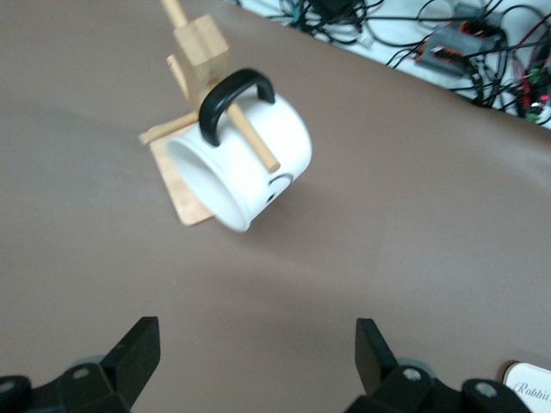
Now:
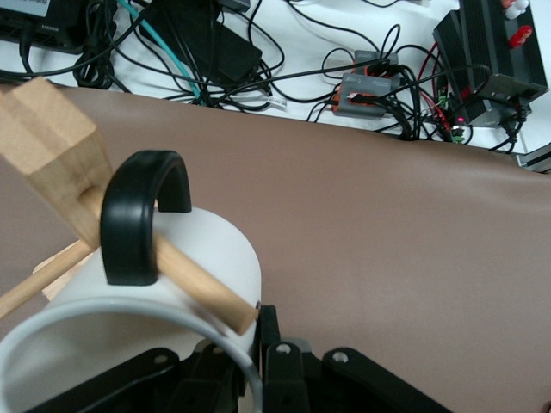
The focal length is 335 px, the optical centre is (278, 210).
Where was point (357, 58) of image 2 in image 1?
[457, 12]
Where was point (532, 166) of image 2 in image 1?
out of view
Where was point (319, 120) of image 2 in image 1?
[398, 67]
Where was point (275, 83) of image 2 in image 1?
[368, 21]
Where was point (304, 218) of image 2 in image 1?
[356, 150]
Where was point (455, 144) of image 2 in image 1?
[528, 121]
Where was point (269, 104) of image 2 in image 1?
[356, 41]
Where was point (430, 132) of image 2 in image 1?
[505, 104]
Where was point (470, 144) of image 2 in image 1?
[545, 125]
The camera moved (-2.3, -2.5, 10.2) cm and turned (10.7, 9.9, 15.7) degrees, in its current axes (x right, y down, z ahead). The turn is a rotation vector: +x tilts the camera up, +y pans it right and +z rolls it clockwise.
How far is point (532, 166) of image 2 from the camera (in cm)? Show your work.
Match in image 1: out of view, so can't triangulate
Estimated depth ≈ 67.2 cm
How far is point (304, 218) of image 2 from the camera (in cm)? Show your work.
Match in image 1: (356, 150)
Lens distortion: small
With the camera's turn undone = (356, 150) rotated by (-10.7, -9.9, -15.7) degrees = (287, 203)
Disparity in x = 287 - 304 = -17 px
Pixels from centre = 287 - 278 = 9 px
Depth = (focal length × move right - pixels from centre × move ahead) / disparity = (335 × (-2.3) - 9 × 10.2) / (-17) = (-770.5 - 91.8) / (-17) = -862.3 / (-17) = 50.7 cm
